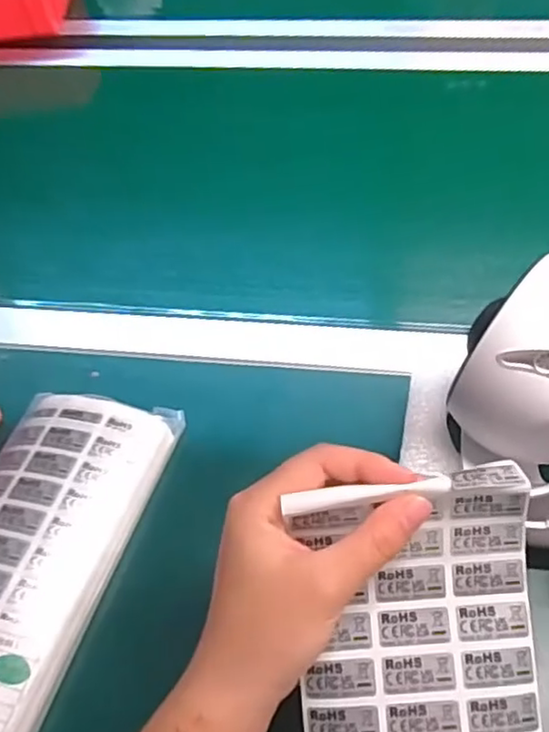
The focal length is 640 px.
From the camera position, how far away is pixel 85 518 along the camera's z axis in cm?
39.5

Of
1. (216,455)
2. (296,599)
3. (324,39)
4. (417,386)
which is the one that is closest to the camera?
(296,599)

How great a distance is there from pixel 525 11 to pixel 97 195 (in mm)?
888

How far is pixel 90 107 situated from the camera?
101.4cm

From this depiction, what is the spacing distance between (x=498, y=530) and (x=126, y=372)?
0.303 metres

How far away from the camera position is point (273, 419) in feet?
1.518

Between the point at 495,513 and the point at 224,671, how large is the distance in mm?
131

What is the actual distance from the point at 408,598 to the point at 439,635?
0.80 inches

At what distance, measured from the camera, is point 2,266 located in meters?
1.219

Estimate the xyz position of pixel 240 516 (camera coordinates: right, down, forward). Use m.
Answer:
(-0.014, 0.066, 0.277)

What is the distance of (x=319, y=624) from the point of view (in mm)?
253

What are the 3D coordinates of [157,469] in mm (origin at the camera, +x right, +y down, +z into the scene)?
(-76, 69, 426)

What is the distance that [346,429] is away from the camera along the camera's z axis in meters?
0.465

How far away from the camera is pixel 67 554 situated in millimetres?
382

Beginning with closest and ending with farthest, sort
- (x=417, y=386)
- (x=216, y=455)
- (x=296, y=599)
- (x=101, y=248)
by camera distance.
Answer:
(x=296, y=599) < (x=417, y=386) < (x=216, y=455) < (x=101, y=248)

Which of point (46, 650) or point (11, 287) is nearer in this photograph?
point (46, 650)

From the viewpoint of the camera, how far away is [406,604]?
0.921 ft

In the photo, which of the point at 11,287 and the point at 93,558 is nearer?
the point at 93,558

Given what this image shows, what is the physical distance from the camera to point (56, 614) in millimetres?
363

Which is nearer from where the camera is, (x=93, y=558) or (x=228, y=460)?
(x=93, y=558)

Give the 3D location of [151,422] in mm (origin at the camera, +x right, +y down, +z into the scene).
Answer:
(-81, 39, 435)

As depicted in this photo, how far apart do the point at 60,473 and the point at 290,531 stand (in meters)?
0.190

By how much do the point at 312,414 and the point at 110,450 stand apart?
14.2cm
